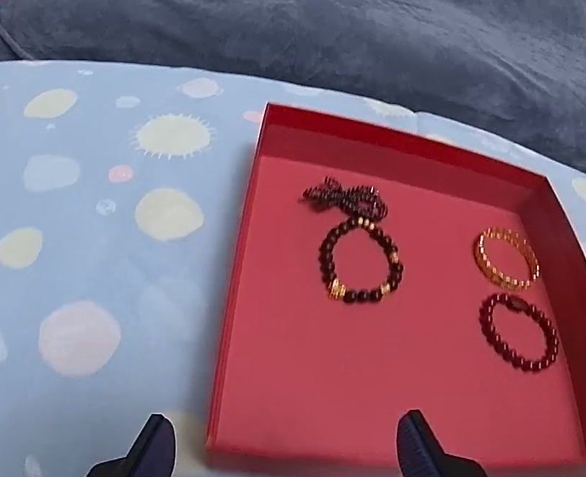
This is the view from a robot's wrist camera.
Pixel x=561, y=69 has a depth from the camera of 875 mm.
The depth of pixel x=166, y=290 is 248 mm.
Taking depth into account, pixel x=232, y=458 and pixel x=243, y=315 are 96 mm apart.
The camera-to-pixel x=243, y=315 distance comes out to 245 mm.
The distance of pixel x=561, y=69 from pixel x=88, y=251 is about 1073 mm.
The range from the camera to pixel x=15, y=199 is 275 mm.
